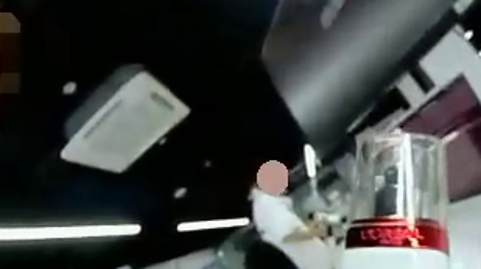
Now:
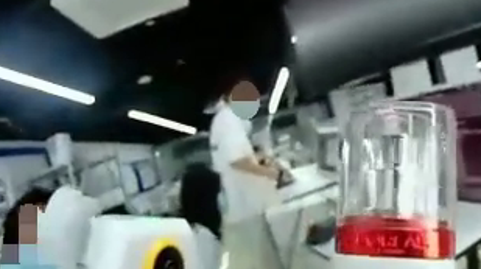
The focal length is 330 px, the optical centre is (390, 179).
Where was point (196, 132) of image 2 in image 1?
[249, 222]
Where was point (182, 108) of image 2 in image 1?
[226, 204]
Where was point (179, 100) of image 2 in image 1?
[220, 198]
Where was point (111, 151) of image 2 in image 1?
[174, 267]
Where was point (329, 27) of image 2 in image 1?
[313, 83]
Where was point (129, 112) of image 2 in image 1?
[178, 226]
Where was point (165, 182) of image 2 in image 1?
out of view
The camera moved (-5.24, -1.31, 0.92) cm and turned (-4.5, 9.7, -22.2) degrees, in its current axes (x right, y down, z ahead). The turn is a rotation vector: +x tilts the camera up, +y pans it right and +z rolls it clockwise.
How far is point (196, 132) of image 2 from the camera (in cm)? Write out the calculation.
In image 1: (249, 222)
Lens distortion: too large to triangulate
Depth by eye ≈ 401.8 cm
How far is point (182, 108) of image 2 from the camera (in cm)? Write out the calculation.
In image 1: (226, 204)
Lens distortion: too large to triangulate
Depth by eye ≈ 387.1 cm
